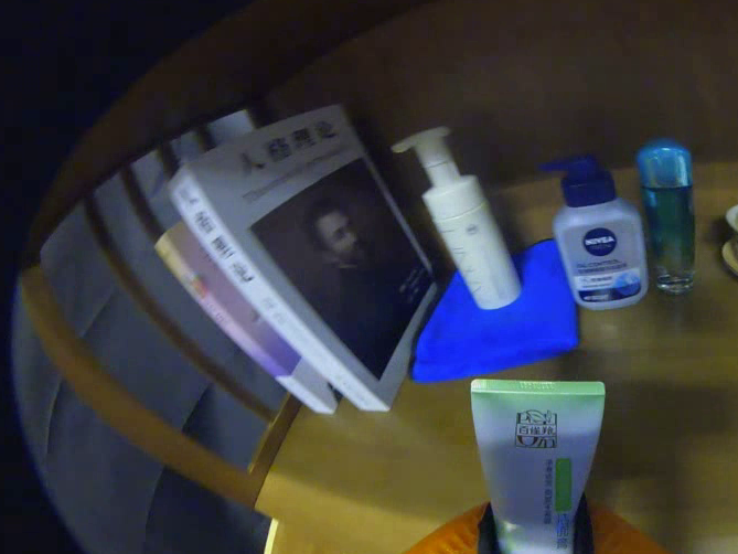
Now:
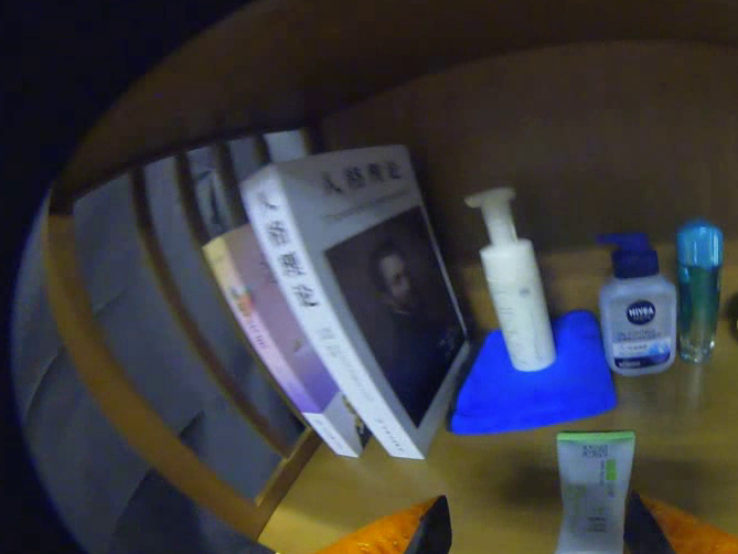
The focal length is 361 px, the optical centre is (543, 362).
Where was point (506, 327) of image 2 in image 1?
[462, 266]
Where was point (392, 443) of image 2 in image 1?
[356, 397]
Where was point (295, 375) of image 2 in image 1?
[257, 345]
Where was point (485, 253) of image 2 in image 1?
[428, 195]
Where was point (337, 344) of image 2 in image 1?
[280, 312]
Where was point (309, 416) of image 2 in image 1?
[281, 380]
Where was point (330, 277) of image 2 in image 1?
[259, 251]
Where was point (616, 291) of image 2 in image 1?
[569, 221]
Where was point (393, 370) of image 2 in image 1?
[345, 326]
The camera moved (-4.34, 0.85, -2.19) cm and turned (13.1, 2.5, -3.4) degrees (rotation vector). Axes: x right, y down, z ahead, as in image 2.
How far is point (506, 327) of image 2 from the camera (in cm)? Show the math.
In image 1: (462, 266)
Lens distortion: too large to triangulate
Depth by eye ≈ 31.0 cm
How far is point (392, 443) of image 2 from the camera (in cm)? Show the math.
In image 1: (356, 397)
Lens distortion: too large to triangulate
Depth by eye ≈ 26.9 cm
